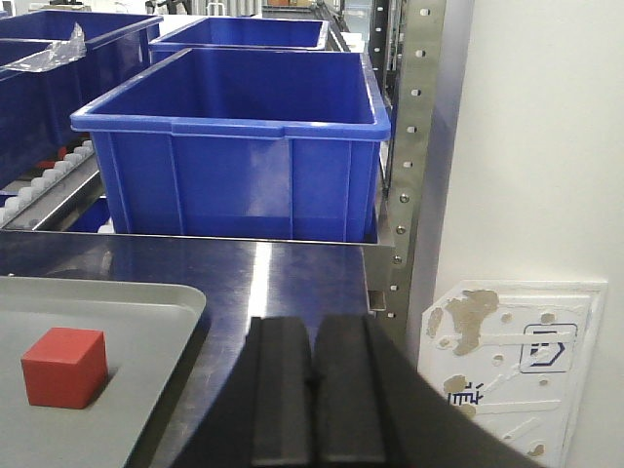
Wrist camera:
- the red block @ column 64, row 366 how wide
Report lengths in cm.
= 5.2
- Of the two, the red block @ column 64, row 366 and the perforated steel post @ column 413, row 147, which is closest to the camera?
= red block
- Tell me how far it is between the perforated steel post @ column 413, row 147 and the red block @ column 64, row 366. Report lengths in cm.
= 51.6
